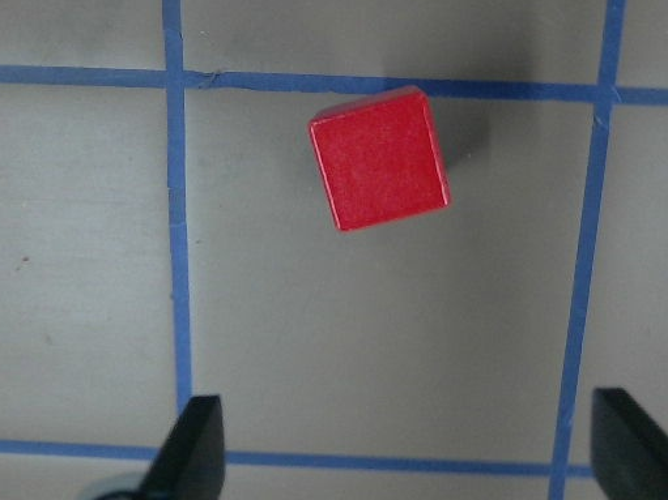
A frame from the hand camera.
> How far the fingers are from the red block located at x=377, y=148?
1. 1.7 inches
2. 2.8 inches
3. 4.6 inches
3.
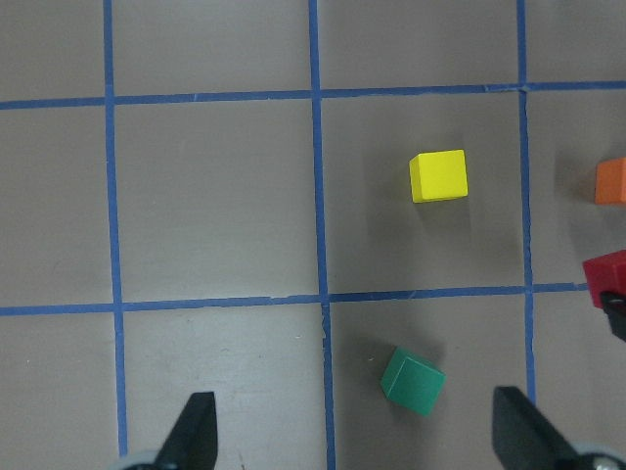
> How far the fingers are from the green cube located at x=412, y=382?
1. 9.2 inches
2. 13.6 inches
2.
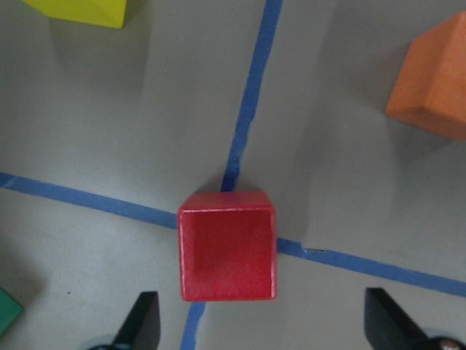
> How far the fingers are from the red block?
1. 1.3 inches
2. 2.7 inches
1.
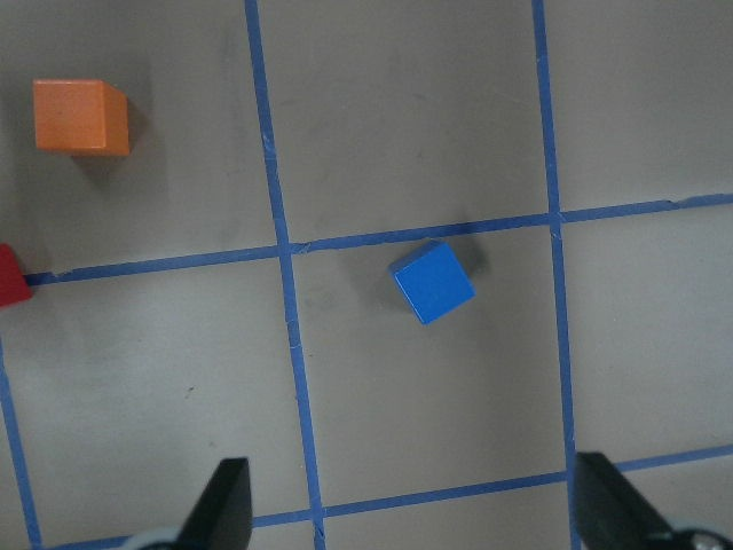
> How far the fingers are from the red block?
1. 8.8 inches
2. 15.4 inches
3. 46.5 inches
4. 26.7 inches
2.
